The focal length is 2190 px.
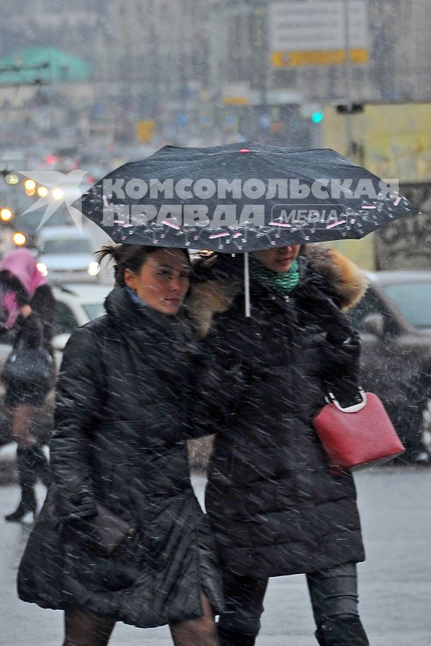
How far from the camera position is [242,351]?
6229 millimetres

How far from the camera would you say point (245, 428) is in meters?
6.28

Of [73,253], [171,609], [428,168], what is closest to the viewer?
[171,609]

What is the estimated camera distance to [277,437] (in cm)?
625

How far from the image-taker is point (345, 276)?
6.41 metres

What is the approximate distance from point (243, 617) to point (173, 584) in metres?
0.56

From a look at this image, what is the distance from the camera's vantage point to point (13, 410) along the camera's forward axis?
551 inches

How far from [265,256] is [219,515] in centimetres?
76

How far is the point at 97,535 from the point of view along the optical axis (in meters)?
5.99

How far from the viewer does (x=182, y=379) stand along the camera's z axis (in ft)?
20.1

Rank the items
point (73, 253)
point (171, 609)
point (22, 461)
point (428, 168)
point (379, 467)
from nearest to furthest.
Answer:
point (171, 609), point (22, 461), point (379, 467), point (428, 168), point (73, 253)

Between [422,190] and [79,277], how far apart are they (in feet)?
30.2

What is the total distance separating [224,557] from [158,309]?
769 mm

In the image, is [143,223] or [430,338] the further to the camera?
[430,338]

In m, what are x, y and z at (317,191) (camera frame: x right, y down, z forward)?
(0.30, -0.39, 6.48)

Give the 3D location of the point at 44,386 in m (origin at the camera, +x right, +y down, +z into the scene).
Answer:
(-1.07, 0.40, 13.75)

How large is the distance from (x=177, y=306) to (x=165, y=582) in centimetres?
77

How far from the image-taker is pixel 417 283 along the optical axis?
1933 centimetres

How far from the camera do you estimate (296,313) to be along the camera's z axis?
634 centimetres

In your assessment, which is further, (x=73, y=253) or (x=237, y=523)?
(x=73, y=253)

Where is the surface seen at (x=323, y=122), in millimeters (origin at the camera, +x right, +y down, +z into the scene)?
(1647, -3060, 33327)

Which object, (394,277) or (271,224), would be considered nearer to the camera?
(271,224)

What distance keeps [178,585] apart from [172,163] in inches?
51.9
